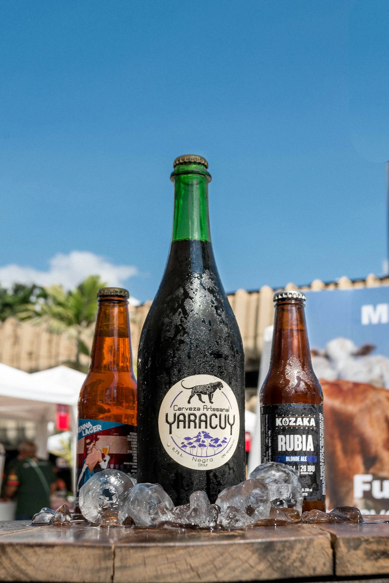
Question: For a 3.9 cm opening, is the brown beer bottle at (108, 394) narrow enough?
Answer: No

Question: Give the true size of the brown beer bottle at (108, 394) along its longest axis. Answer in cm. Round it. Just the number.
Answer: 21

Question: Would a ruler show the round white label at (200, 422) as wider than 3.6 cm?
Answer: Yes

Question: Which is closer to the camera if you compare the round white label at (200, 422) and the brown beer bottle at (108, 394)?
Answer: round white label

